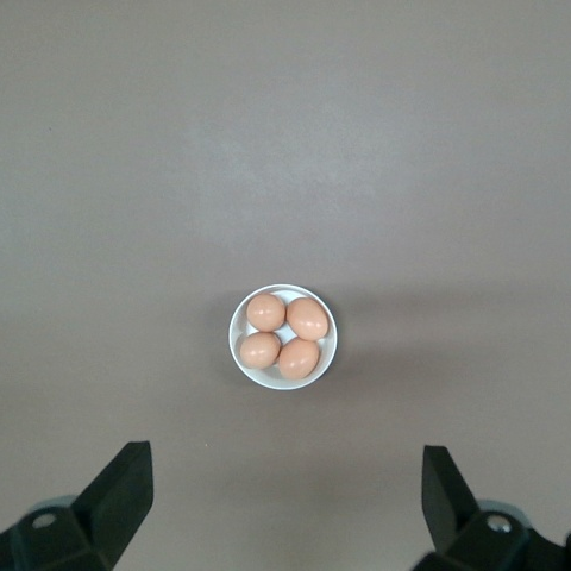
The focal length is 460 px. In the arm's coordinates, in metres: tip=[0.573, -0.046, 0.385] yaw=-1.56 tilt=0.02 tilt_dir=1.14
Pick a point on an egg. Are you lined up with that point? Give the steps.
Egg: at (307, 318)
Where the gripper would land: (315, 308)
Gap right in the picture ≈ -0.009 m
Gap up in the picture ≈ -0.009 m
Picture right, in the arm's axes = (cos(yaw), sin(yaw)) = (cos(-1.56), sin(-1.56)) = (0.011, -1.000)
Picture up, in the arm's axes = (-sin(yaw), cos(yaw)) = (1.000, 0.011)
Move = gap right × picture right + gap up × picture up = -0.009 × (0.011, -1.000) + (-0.009) × (1.000, 0.011) = (-0.009, 0.009) m
Target = tip + move = (0.573, -0.046) + (-0.009, 0.009) = (0.564, -0.037) m
Length of the move = √((-0.009)² + 0.009²) = 0.013 m
Lined up (within 0.02 m)? 0.013 < 0.02, so yes
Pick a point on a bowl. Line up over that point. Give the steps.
Bowl: at (269, 377)
Where the gripper would land: (315, 308)
Gap right in the picture ≈ -0.054 m
Gap up in the picture ≈ -0.079 m
Picture right, in the arm's axes = (cos(yaw), sin(yaw)) = (cos(-1.56), sin(-1.56)) = (0.011, -1.000)
Picture up, in the arm's axes = (-sin(yaw), cos(yaw)) = (1.000, 0.011)
Move = gap right × picture right + gap up × picture up = -0.054 × (0.011, -1.000) + (-0.079) × (1.000, 0.011) = (-0.080, 0.053) m
Target = tip + move = (0.573, -0.046) + (-0.080, 0.053) = (0.493, 0.007) m
Length of the move = √((-0.080)² + 0.053²) = 0.096 m
Lined up to begin with (within 0.02 m)? 0.096 ≥ 0.02, so no
